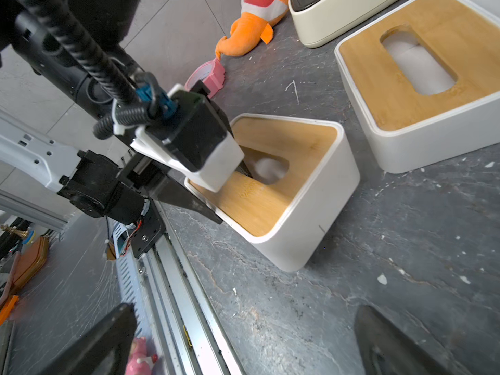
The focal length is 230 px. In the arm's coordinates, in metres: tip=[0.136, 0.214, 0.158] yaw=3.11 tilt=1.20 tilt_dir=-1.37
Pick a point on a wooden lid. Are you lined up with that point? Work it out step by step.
Wooden lid: at (489, 62)
Spot straight below the gripper: (339, 350)
Error right in the image ≈ 0.180 m
Error up in the image ≈ 0.177 m
Image right, in the arm's axes = (cos(yaw), sin(yaw)) = (cos(3.11), sin(3.11)) = (-1.000, 0.032)
Image up, in the arm's axes = (-sin(yaw), cos(yaw)) = (-0.032, -1.000)
Move = error right × image right + error up × image up = 0.180 × (-1.000, 0.032) + 0.177 × (-0.032, -1.000) = (-0.186, -0.171) m
Target = tip + move = (0.136, 0.214) + (-0.186, -0.171) = (-0.050, 0.043) m
Length of the move = √((-0.186)² + (-0.171)²) = 0.253 m
Lined up (within 0.02 m)? 0.253 ≥ 0.02, so no
